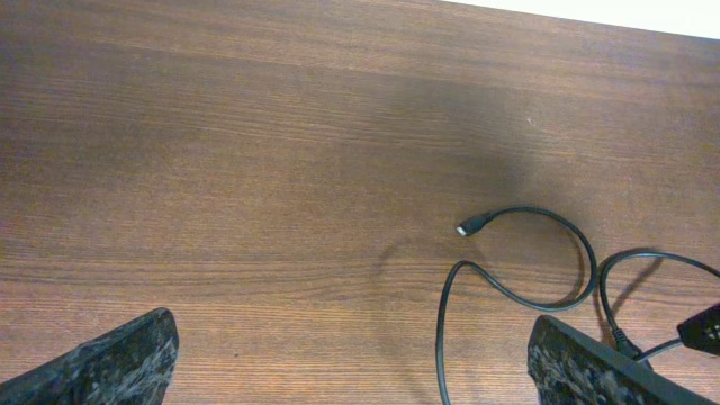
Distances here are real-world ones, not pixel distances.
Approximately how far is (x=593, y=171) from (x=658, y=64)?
25.2cm

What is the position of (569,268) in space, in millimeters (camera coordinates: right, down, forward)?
(227, 71, 394)

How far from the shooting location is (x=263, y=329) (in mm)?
326

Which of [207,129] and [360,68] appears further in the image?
[360,68]

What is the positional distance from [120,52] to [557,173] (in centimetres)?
53.1

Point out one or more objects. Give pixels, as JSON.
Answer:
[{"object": "cable", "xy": [440, 336]}]

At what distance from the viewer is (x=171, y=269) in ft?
1.095

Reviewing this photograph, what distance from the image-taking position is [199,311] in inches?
12.75

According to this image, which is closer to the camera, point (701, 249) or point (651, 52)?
point (701, 249)

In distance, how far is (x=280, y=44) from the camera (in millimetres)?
452

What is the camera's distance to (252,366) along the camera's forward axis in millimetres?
314

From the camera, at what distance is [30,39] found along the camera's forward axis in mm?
404

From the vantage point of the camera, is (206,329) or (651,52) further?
(651,52)

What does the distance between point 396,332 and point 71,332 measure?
27.9 centimetres

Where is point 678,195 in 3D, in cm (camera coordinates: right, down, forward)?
(40.1, -1.0, 45.5)

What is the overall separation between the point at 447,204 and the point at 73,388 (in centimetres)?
37.2

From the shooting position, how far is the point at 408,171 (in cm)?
41.0

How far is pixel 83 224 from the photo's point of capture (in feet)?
1.107
